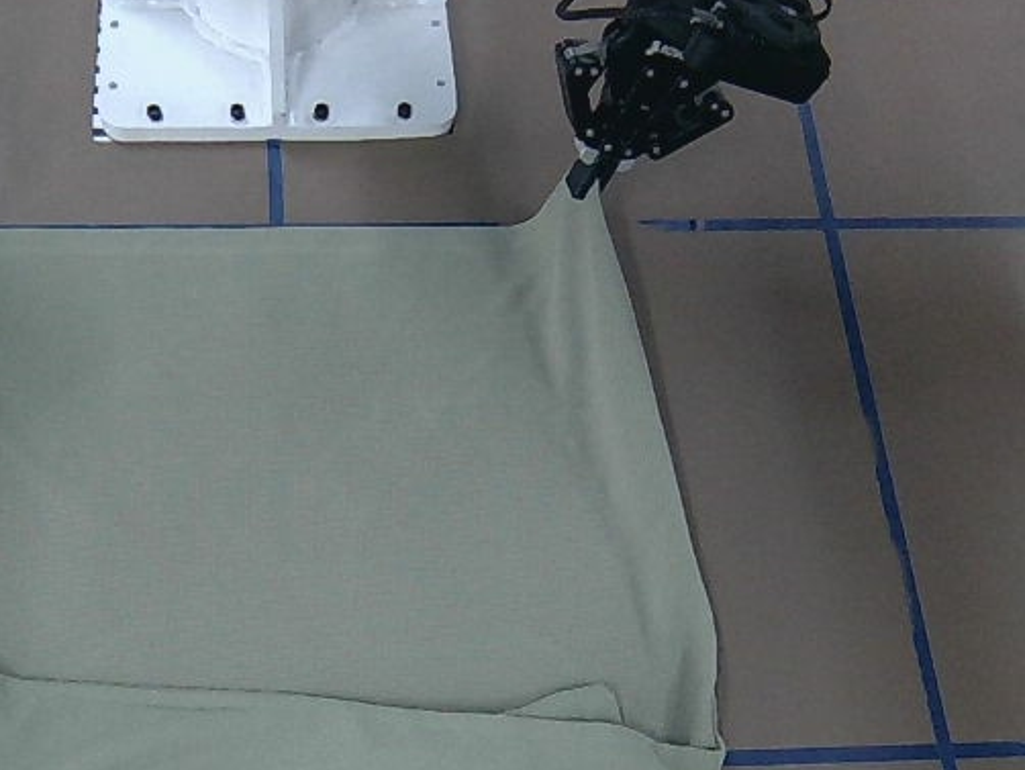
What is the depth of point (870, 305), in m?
1.00
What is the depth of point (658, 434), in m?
0.90
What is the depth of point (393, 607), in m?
0.88
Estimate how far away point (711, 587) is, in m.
0.88
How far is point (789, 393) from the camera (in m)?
0.96
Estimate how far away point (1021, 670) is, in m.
0.88
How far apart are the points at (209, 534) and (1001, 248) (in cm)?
61.0
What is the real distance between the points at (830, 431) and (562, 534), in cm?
20.5
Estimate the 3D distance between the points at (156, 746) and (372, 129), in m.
0.49
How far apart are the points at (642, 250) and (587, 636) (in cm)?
30.1
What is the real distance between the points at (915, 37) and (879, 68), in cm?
5.6
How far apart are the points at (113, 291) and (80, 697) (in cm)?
29.8
